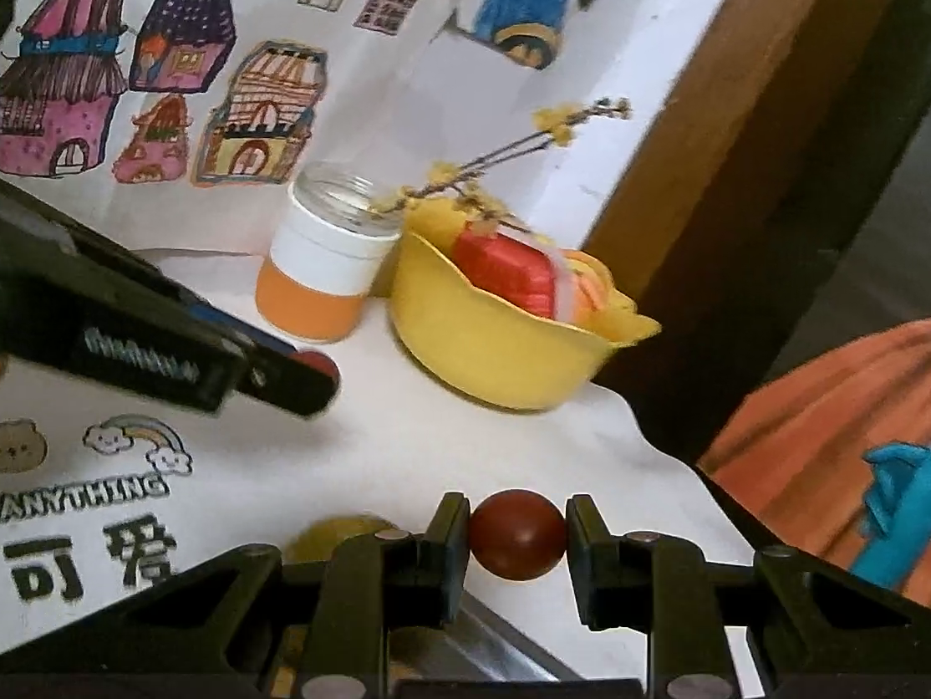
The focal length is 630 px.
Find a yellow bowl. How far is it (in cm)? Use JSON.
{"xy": [494, 352], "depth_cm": 42.0}
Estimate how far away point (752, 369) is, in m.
0.720
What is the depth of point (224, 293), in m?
0.414
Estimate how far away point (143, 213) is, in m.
0.327
